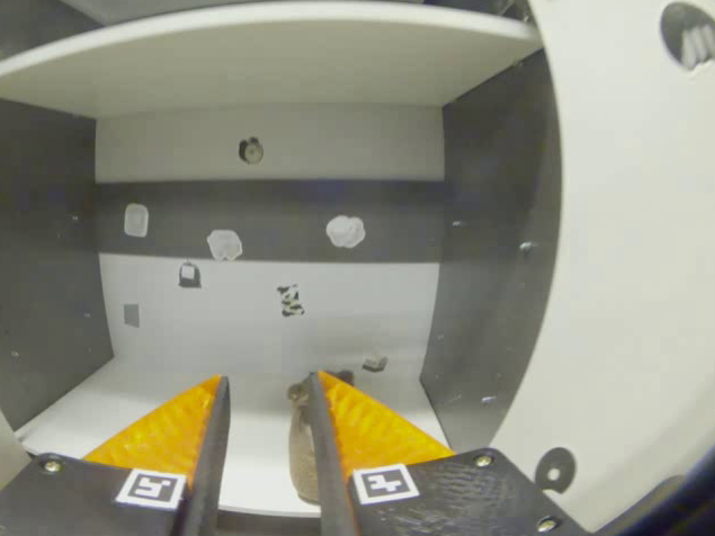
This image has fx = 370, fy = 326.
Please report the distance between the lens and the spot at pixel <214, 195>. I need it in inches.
17.1 inches
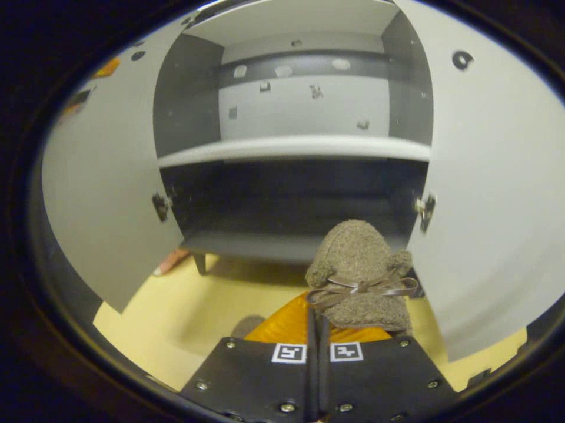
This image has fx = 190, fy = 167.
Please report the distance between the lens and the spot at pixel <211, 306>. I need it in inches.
13.4 inches
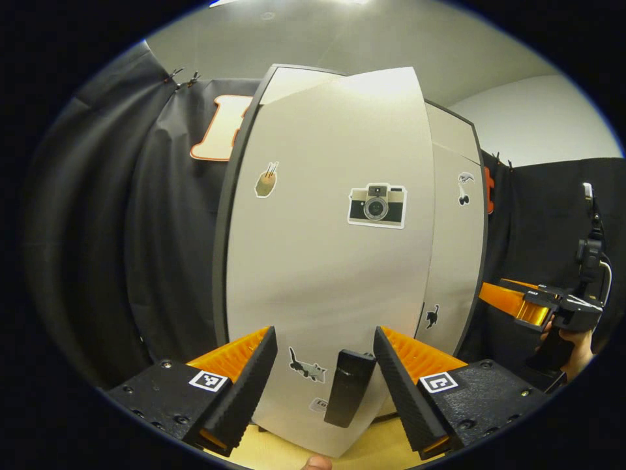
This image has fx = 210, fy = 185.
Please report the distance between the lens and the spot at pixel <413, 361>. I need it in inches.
3.5 inches
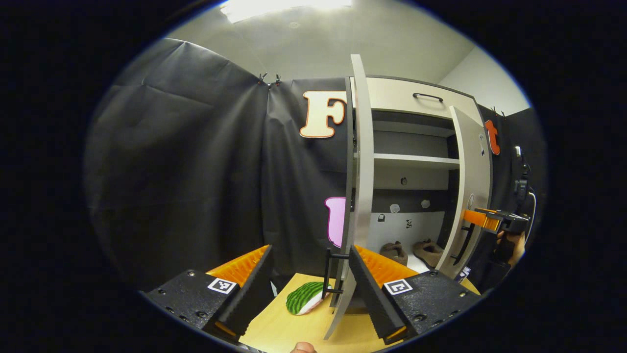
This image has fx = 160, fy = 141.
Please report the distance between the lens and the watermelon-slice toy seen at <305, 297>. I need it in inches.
20.9 inches
